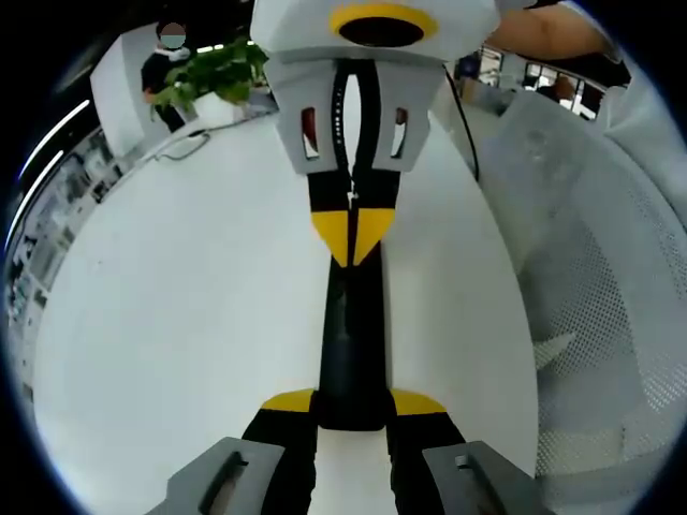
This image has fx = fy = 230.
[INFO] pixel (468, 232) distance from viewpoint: 19 cm
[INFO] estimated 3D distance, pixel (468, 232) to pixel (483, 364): 12 cm
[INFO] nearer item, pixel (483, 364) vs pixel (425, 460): pixel (425, 460)
